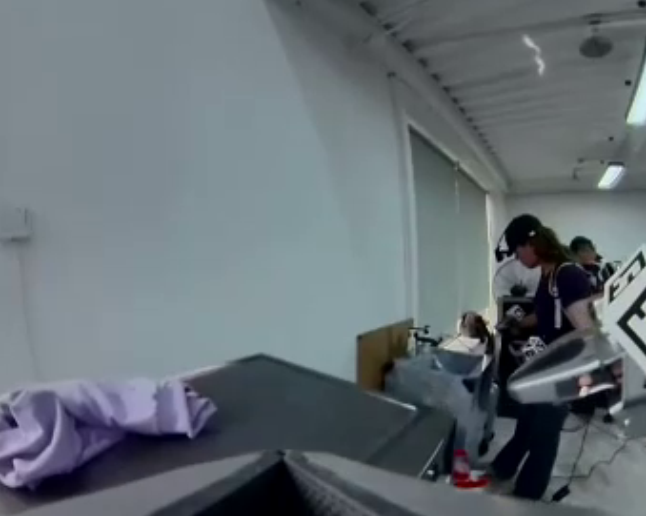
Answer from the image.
Q: Work out whether the point at (273, 313) or the point at (294, 417) is the more distant one.
A: The point at (273, 313)
Q: Work out how much farther the point at (456, 151) lies from the camera than the point at (94, 111) does. (in cm) A rough figure will do. Spell it out.
A: Two hundred forty-nine centimetres
Q: The point at (126, 225) or the point at (208, 250): which one is farther away from the camera?
A: The point at (208, 250)
Q: camera to the point at (517, 138) distance pls
(in cm) A rough figure will do. Spell it out.
A: Three hundred ten centimetres
Q: Tell me the distance between the point at (94, 111) and the point at (517, 138). (in cm) A rough figure will do. Spell it out.
A: Three hundred ninety-three centimetres
